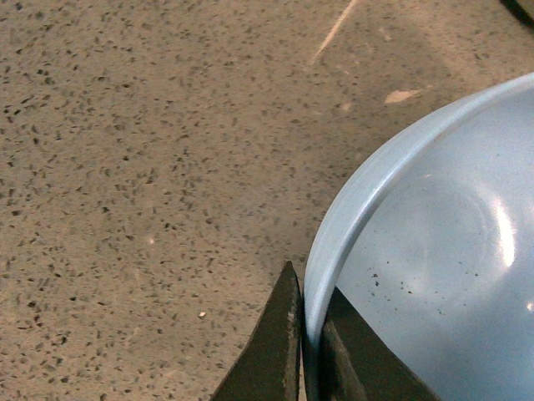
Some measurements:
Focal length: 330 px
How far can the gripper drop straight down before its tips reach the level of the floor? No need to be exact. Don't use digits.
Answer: Four centimetres.
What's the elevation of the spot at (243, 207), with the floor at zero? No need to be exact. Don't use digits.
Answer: Zero centimetres.
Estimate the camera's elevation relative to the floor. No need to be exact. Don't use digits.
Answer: Fourteen centimetres.
